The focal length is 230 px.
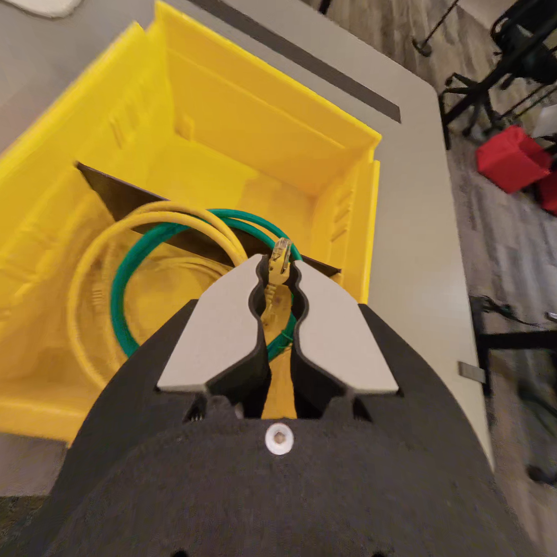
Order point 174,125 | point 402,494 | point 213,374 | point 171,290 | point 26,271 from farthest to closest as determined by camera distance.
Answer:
point 174,125 → point 171,290 → point 26,271 → point 213,374 → point 402,494

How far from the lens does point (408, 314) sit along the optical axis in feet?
1.029

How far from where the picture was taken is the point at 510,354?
1.464 m

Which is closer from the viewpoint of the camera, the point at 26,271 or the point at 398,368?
the point at 398,368

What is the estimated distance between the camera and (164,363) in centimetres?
6.8

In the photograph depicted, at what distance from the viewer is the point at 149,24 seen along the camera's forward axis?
0.301 m

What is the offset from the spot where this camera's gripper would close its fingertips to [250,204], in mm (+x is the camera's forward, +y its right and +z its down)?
(128, -33, -76)

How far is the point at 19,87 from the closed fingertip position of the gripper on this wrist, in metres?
0.311

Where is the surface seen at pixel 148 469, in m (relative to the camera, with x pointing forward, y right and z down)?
(0.045, -0.025, 0.036)

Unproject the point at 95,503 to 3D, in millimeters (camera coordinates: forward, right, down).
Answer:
(40, -32, 39)

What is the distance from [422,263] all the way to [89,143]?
0.400 metres

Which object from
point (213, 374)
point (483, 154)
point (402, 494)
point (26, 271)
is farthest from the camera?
point (483, 154)

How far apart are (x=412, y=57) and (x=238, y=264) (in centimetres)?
317.6

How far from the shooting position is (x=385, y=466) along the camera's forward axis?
0.045 m

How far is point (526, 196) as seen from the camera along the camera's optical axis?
2.212m

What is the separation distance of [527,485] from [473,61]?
4075 millimetres

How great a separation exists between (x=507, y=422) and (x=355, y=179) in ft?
6.029

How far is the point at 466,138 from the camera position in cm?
210.2

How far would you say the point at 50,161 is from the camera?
0.424ft

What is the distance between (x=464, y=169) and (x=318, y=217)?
2360mm

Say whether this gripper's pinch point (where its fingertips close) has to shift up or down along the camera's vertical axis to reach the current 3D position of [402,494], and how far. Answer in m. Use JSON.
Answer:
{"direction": "down", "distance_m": 0.049}

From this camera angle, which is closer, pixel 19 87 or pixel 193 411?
pixel 193 411

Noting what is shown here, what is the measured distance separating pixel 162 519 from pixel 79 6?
475 mm

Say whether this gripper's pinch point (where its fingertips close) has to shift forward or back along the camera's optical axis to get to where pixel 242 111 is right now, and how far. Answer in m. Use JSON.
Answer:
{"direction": "forward", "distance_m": 0.086}

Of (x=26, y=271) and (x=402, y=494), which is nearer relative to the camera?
(x=402, y=494)

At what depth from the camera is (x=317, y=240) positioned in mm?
264

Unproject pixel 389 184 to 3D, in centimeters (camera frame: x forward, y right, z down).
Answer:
(38.0, 18.0, -15.3)
